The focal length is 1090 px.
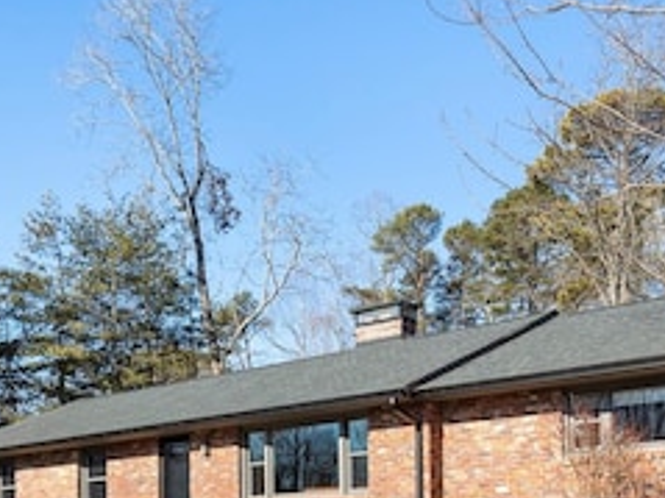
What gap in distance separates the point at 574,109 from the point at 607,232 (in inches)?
816

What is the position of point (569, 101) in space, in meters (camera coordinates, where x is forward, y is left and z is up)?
(6.49, -1.39, 0.86)

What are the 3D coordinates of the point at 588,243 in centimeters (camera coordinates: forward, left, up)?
(2842, -668, 12)

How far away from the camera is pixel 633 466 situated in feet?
44.7

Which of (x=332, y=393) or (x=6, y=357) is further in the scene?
(x=6, y=357)

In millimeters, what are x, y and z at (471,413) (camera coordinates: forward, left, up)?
(15814, -2041, -2414)

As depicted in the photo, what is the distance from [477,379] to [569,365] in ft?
5.08

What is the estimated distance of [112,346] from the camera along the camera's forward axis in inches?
1348

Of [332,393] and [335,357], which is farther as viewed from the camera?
[335,357]

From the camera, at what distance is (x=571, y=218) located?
2714 cm

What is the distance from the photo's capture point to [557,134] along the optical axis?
7.58m

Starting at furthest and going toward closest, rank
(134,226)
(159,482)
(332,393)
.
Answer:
(134,226) > (159,482) > (332,393)

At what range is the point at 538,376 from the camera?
14.5m

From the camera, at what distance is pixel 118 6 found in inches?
1261

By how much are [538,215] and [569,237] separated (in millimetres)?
1006

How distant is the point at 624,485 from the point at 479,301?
20.3 meters

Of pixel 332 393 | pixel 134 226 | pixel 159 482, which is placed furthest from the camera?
pixel 134 226

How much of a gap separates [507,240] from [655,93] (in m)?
24.9

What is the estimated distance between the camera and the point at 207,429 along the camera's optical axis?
19.2m

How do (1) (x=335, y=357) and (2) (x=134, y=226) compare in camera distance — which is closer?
(1) (x=335, y=357)

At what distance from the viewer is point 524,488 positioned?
14.9 m

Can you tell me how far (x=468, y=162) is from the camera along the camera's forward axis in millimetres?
7264

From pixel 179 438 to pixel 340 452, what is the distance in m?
4.23
